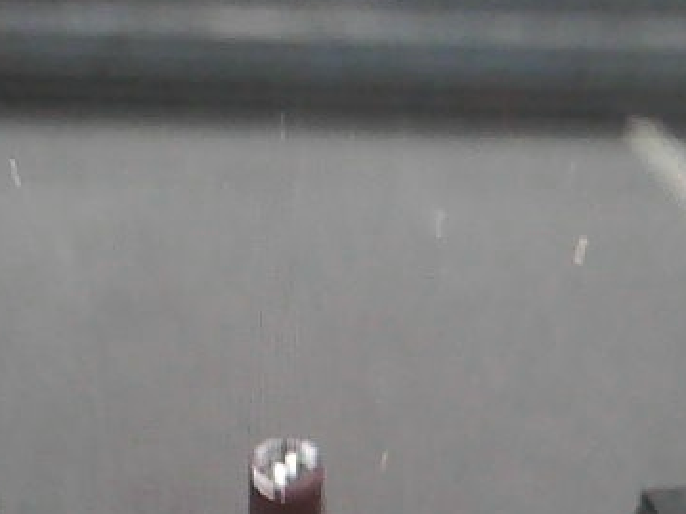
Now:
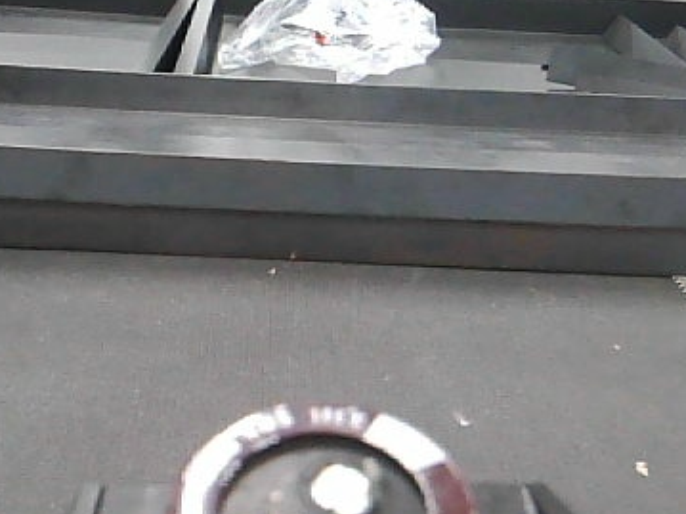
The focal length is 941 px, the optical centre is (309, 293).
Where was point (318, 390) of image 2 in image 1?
[322, 204]
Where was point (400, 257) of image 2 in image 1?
[390, 114]
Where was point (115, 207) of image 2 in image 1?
[147, 75]
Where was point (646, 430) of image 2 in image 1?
[588, 226]
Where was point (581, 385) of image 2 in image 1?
[538, 197]
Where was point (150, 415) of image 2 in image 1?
[187, 219]
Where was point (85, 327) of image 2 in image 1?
[129, 164]
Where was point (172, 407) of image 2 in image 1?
[205, 214]
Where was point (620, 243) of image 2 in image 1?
[578, 98]
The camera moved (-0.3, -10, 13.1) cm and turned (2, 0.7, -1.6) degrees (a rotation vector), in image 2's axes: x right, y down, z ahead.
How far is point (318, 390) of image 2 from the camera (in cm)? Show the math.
Same point in image 1: (322, 204)
Lens distortion: small
Without the rotation = (322, 204) rotated by (-2, -0.7, 1.6) degrees = (312, 237)
Shift in y = 237 - 390 = -153 px
Pixels from centre = 237 - 293 = -56 px
Depth = (focal length * move down - pixels from centre * move ahead) / shift = (941 * (-10) - (-56) * 13.1) / (-153) = (-9410 - (-733.6)) / (-153) = -8676.4 / (-153) = 56.7 cm
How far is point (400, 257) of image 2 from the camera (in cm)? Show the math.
Same point in image 1: (390, 114)
Lens distortion: small
Without the rotation = (390, 114) rotated by (-2, -0.7, 1.6) degrees = (382, 150)
Shift in y = 150 - 257 = -107 px
Pixels from centre = 150 - 293 = -143 px
Depth = (focal length * move down - pixels from centre * move ahead) / shift = (941 * (-10) - (-143) * 13.1) / (-107) = (-9410 - (-1873.3)) / (-107) = -7536.7 / (-107) = 70.4 cm
